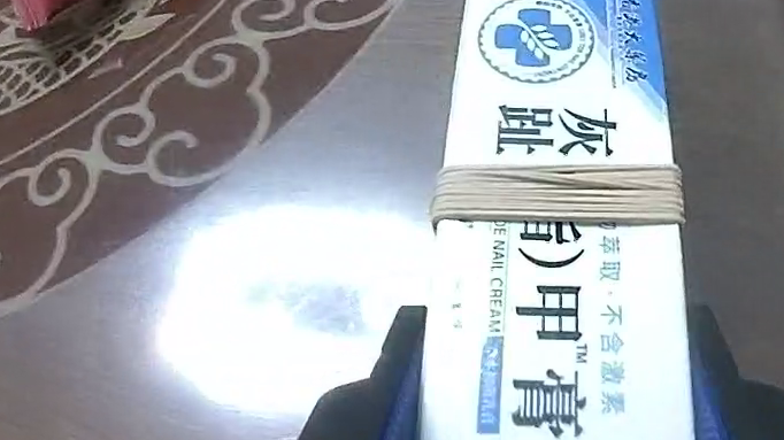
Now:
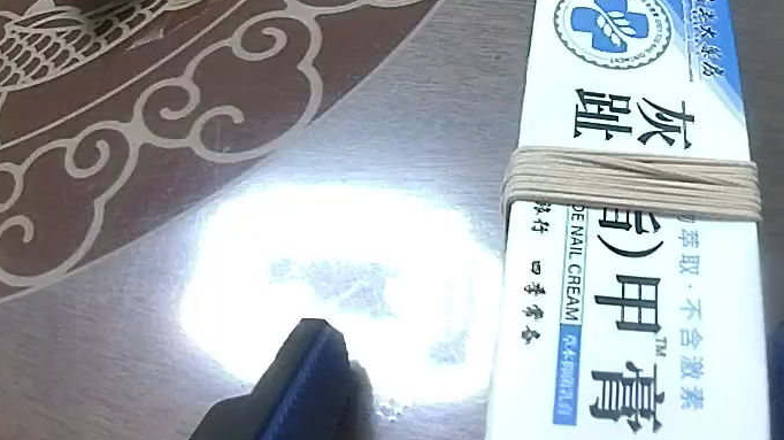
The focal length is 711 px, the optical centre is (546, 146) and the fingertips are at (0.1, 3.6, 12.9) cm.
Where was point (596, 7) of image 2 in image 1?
[519, 22]
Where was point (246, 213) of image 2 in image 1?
[198, 235]
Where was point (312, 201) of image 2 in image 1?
[260, 222]
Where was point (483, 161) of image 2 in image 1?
[425, 177]
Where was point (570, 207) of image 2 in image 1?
[492, 223]
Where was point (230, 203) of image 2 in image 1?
[184, 226]
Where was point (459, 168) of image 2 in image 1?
[402, 185]
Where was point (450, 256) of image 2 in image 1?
[402, 268]
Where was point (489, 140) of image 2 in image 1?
[429, 157]
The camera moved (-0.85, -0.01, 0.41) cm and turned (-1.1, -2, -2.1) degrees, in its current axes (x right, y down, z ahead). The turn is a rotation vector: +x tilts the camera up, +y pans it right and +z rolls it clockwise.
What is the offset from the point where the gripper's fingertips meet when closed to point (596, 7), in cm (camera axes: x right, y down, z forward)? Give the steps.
Match in image 1: (519, 22)
Lens distortion: small
With the camera's turn undone = (519, 22) rotated by (1.1, 2, 2.1) degrees = (549, 8)
Disparity in x = 549 - 596 = -47 px
Pixels from centre = 549 - 546 = 3 px
Depth = (focal length * move right - pixels from centre * move ahead) / disparity = (711 * (-0.85) - 3 * 0.41) / (-47) = (-604.35 - 1.23) / (-47) = -605.58 / (-47) = 12.9 cm
Right of the camera = (x - centre x) * depth / focal length = (596 - 546) * 12.9 / 711 = 0.9 cm
Down from the camera = (y - centre y) * depth / focal length = (7 - 146) * 12.9 / 711 = -2.5 cm
Offset = (right, down, depth) - fingertips = (0.9, -2.5, 12.9) - (0.1, 3.6, 12.9) = (0.8, -6.1, 0.0) cm
Between the fingers? no
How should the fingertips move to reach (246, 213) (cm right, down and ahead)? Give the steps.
Match in image 1: (198, 235)
Lens distortion: too large to triangulate
Estimated depth: about 14.1 cm
Right of the camera: about -6.4 cm
Down from the camera: about 1.4 cm
Offset = (right, down, depth) - fingertips = (-6.4, 1.4, 14.1) - (0.1, 3.6, 12.9) = (-6.5, -2.2, 1.2) cm
Between the fingers? no
